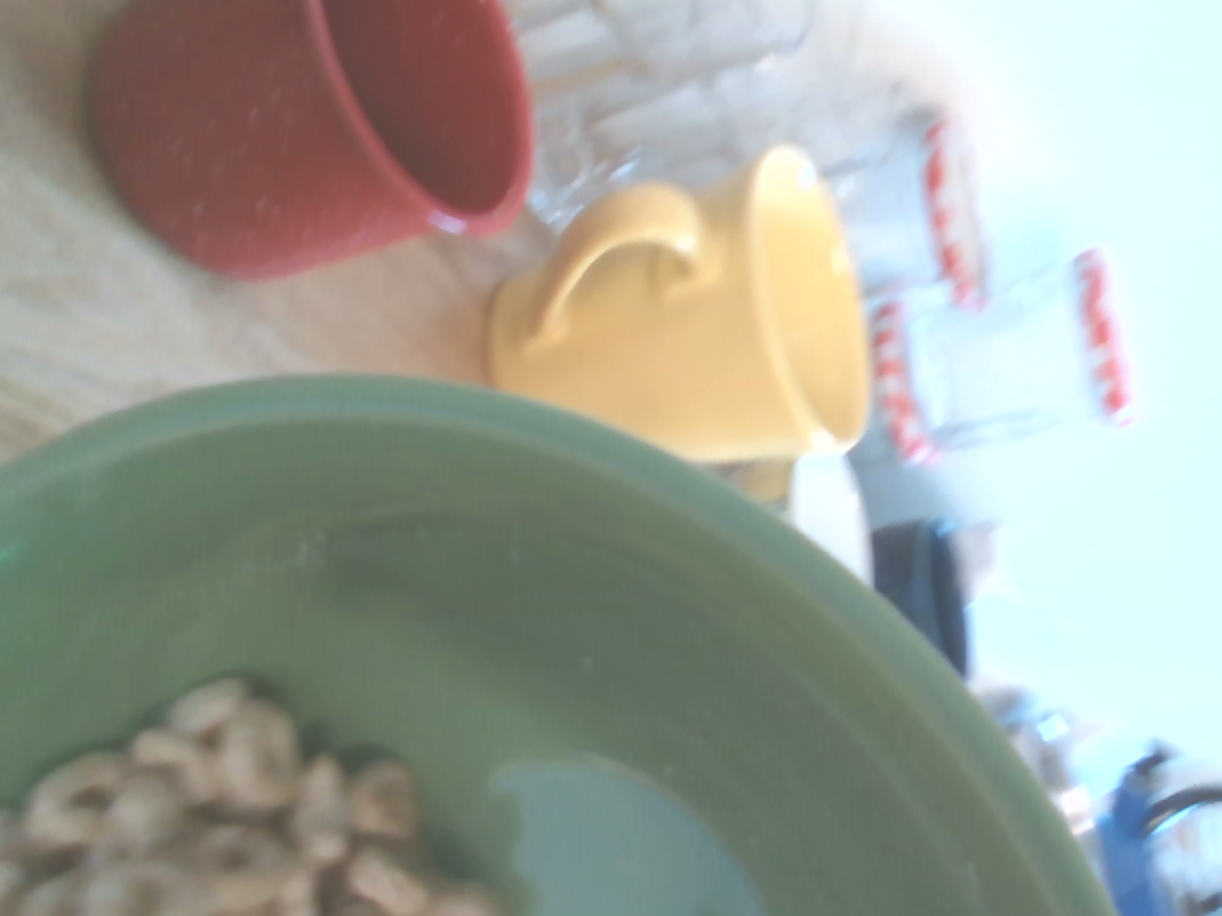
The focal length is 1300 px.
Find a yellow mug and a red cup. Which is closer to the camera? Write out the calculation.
Yellow mug: pixel (690, 326), depth: about 38.6 cm
Red cup: pixel (302, 108), depth: about 29.5 cm
Compare the depths: 29.5 < 38.6
Answer: red cup
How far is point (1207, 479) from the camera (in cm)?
60.4
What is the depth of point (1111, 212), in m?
0.527
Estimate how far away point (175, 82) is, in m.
0.307
